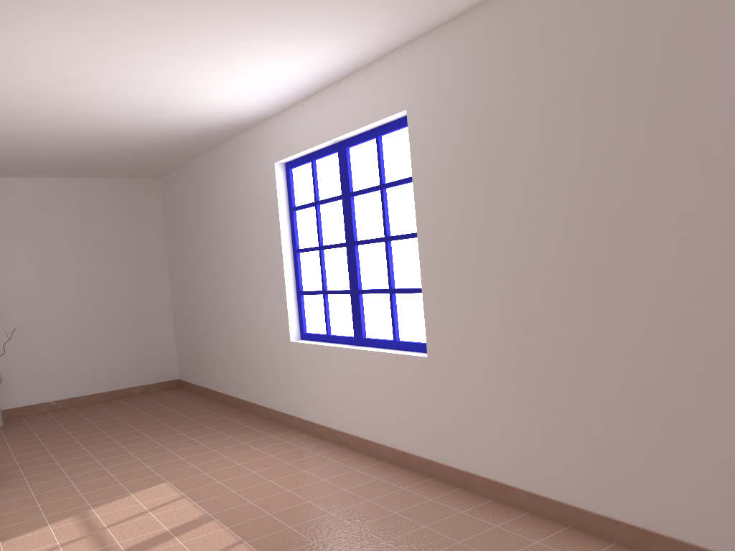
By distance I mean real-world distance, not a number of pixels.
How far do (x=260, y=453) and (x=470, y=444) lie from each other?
1.73m

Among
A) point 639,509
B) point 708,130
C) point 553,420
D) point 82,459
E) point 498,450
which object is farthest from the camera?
point 82,459

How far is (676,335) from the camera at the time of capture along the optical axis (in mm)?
2432

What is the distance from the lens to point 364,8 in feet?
10.0

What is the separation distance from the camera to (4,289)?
6603 millimetres

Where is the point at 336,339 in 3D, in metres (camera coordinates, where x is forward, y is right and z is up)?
(4.69, -0.22, -0.47)

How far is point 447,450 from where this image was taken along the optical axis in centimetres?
361

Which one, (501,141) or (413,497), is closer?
(501,141)

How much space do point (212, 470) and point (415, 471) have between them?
138cm

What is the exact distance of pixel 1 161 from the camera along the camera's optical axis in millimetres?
5800

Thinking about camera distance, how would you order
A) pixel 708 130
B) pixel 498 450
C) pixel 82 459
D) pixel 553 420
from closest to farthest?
pixel 708 130 < pixel 553 420 < pixel 498 450 < pixel 82 459

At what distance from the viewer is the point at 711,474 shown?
2.36 m

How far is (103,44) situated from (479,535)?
9.85 feet

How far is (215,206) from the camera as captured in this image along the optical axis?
20.3 ft

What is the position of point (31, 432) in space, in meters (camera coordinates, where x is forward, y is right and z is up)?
(5.82, -3.07, -1.44)

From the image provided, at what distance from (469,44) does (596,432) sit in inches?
77.1

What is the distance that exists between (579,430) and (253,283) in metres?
3.44

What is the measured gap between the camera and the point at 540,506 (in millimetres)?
3055

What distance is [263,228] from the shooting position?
5.33 m

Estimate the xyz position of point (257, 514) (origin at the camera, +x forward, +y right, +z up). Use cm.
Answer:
(339, -59, -127)

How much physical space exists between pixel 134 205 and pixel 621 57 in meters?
6.10

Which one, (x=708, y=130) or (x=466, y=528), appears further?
(x=466, y=528)

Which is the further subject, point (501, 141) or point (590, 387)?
point (501, 141)
